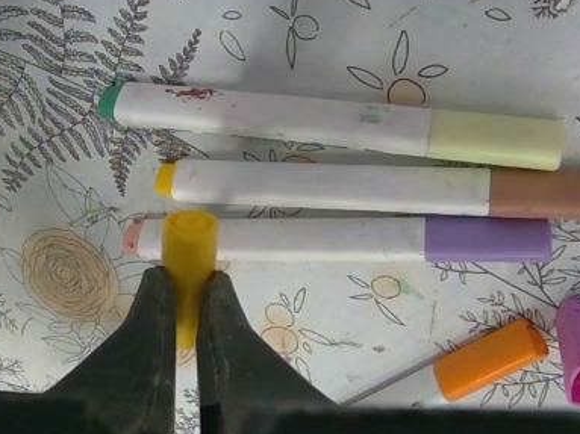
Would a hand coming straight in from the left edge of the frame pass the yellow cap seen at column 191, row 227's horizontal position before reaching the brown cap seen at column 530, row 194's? Yes.
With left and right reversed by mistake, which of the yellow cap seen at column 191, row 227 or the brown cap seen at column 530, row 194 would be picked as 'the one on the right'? The yellow cap.
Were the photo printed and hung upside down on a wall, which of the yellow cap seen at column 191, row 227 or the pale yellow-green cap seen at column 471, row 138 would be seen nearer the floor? The pale yellow-green cap.
